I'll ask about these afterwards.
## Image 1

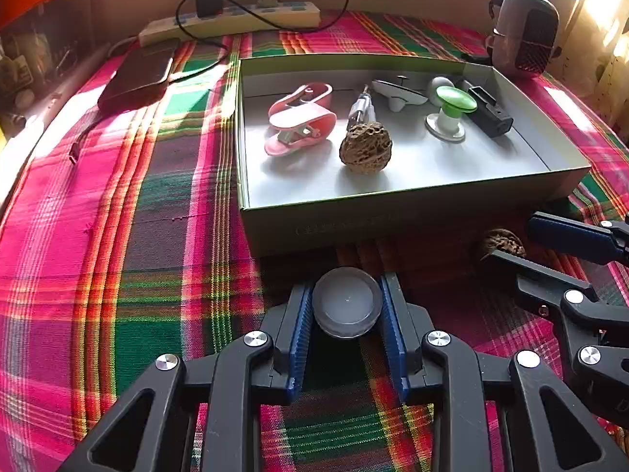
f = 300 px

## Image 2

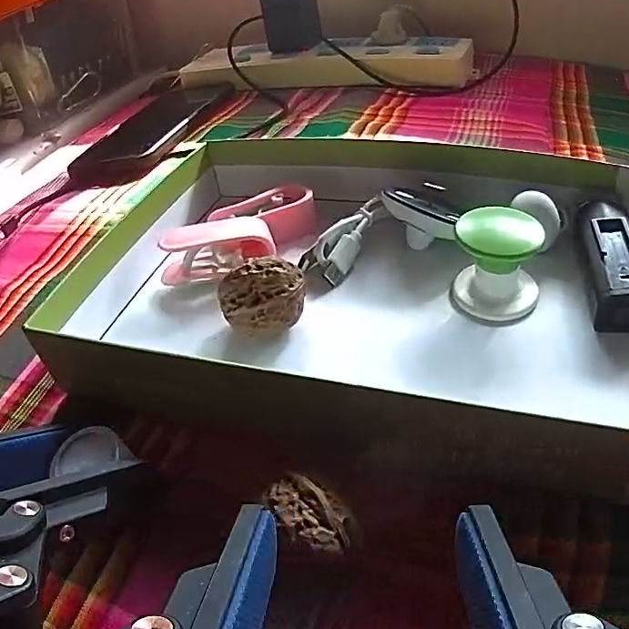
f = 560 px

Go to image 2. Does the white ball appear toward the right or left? right
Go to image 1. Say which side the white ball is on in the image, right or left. right
